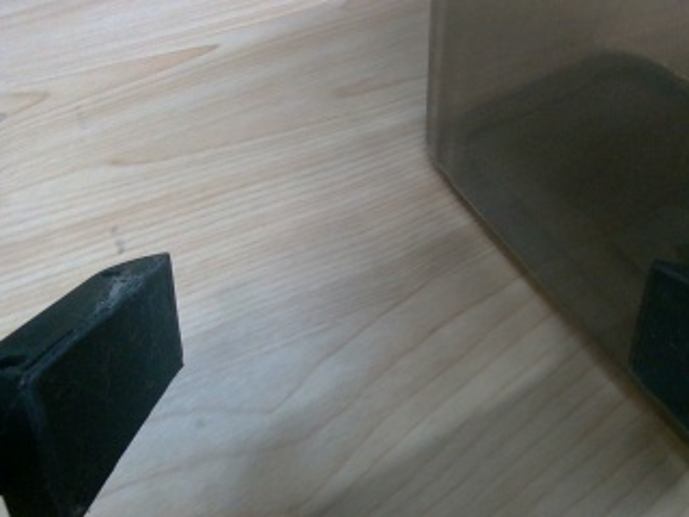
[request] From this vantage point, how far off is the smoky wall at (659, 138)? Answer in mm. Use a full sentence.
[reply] From the viewpoint of this photo, the smoky wall at (659, 138) is 78 mm away.
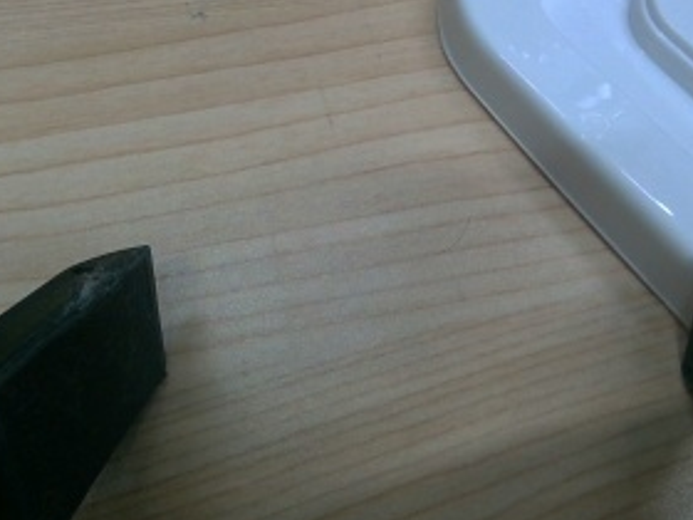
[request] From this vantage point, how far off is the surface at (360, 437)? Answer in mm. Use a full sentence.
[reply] From the viewpoint of this photo, the surface at (360, 437) is 92 mm away.
